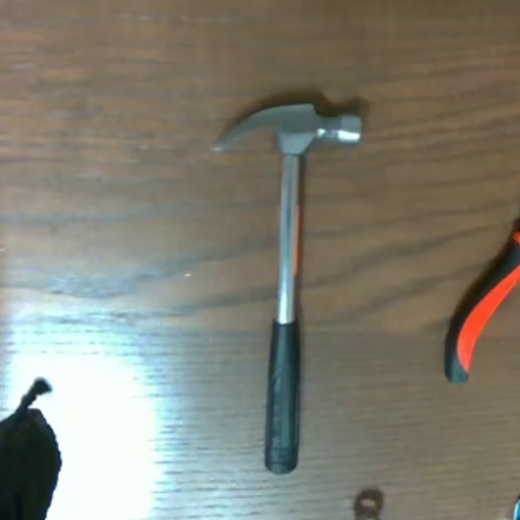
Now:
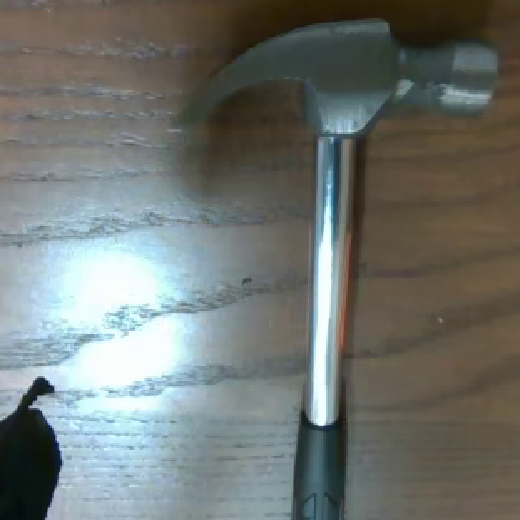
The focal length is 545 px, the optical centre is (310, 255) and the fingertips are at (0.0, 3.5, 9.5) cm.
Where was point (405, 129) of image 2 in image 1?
[323, 158]
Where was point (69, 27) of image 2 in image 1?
[162, 107]
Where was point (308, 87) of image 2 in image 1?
[278, 131]
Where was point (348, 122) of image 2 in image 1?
[296, 148]
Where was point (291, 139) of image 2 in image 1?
[268, 161]
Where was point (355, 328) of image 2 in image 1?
[302, 269]
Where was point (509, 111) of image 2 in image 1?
[373, 148]
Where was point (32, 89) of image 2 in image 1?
[141, 135]
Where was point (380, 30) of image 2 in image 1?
[309, 108]
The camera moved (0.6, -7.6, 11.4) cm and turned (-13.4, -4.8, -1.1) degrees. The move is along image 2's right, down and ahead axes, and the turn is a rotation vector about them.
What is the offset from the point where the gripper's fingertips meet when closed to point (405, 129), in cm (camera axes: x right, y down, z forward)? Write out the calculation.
Same point in image 1: (323, 158)
Lens distortion: small
Without the rotation = (323, 158) rotated by (13.4, 4.8, 1.1) degrees = (375, 18)
Parallax in y = 18 - 129 = -111 px
Pixels from centre = 18 - 255 = -237 px
Depth = (focal length * move down - pixels from centre * move ahead) / parallax = (545 * (-7.6) - (-237) * 11.4) / (-111) = (-4142 - (-2701.8)) / (-111) = -1440.2 / (-111) = 13.0 cm
Right of the camera = (x - centre x) * depth / focal length = (405 - 310) * 13.0 / 545 = 2.3 cm
Down from the camera = (y - centre y) * depth / focal length = (129 - 255) * 13.0 / 545 = -3.0 cm
From the fingertips = (right, down, depth) - fingertips = (2.3, -3.0, 13.0) - (0.0, 3.5, 9.5) = (2.3, -6.5, 3.5) cm
If I closed now, would that point be between the fingertips? no
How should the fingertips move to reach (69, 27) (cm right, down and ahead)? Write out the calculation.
Same point in image 1: (162, 107)
Lens distortion: small
Without the rotation = (162, 107) rotated by (13.4, 4.8, 1.1) degrees = (203, -40)
Parallax in x = 203 - 69 = 134 px
Pixels from centre = 203 - 310 = -107 px
Depth = (focal length * move right - pixels from centre * move ahead) / parallax = (545 * 0.6 - (-107) * 11.4) / 134 = (327 - (-1219.8)) / 134 = 1546.8 / 134 = 11.5 cm
Right of the camera = (x - centre x) * depth / focal length = (69 - 310) * 11.5 / 545 = -5.1 cm
Down from the camera = (y - centre y) * depth / focal length = (27 - 255) * 11.5 / 545 = -4.8 cm
From the fingertips = (right, down, depth) - fingertips = (-5.1, -4.8, 11.5) - (0.0, 3.5, 9.5) = (-5.1, -8.3, 2.0) cm
If I closed now, would that point be between the fingertips? no
